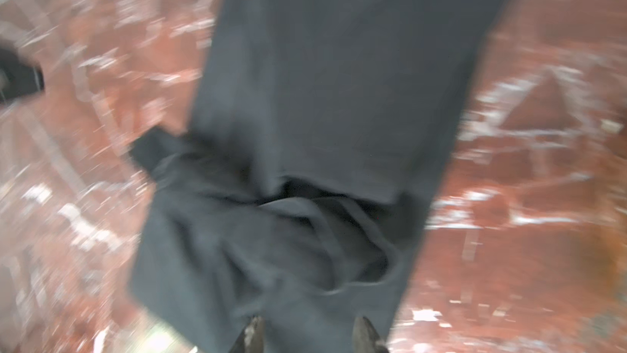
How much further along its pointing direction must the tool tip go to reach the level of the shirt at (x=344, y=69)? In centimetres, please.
16.5cm
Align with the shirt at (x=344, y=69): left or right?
right
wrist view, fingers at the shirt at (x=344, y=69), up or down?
up
